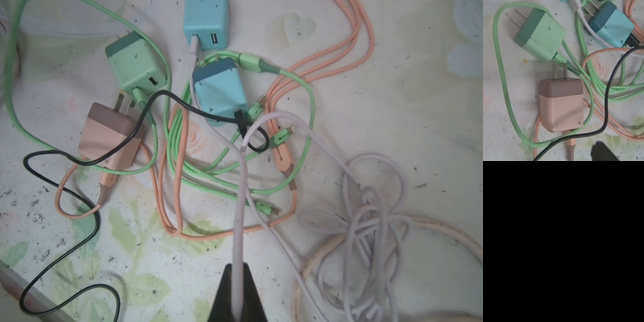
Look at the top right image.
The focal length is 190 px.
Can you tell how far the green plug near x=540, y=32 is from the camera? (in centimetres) The camera is 19 cm from the green plug near x=540, y=32.
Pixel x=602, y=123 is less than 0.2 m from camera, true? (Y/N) N
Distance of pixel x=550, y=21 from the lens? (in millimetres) It's 196 mm away.
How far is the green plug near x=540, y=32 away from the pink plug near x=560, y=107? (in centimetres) 7 cm or so.
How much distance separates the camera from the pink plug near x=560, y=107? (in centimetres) 19 cm.
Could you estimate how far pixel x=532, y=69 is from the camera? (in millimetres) It's 212 mm away.
